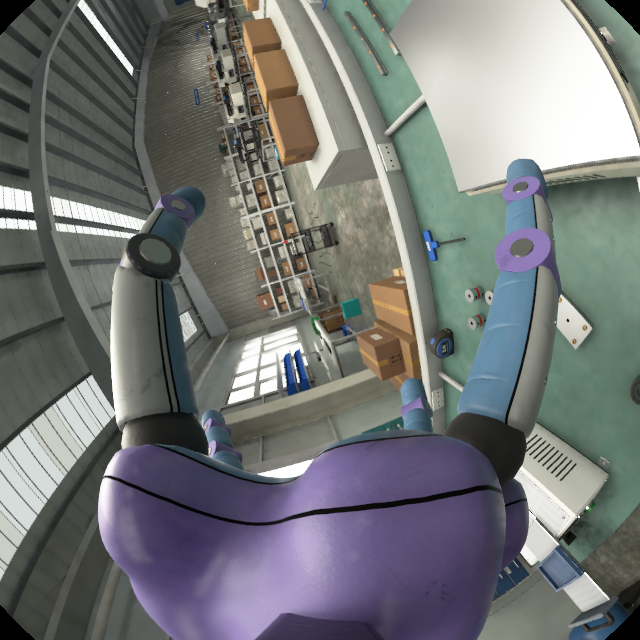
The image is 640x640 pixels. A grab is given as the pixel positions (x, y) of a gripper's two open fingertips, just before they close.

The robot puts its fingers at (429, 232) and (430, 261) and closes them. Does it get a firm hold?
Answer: No

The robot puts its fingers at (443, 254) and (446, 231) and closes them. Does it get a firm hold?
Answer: Yes

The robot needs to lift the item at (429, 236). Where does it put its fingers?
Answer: [[438, 233], [440, 255]]

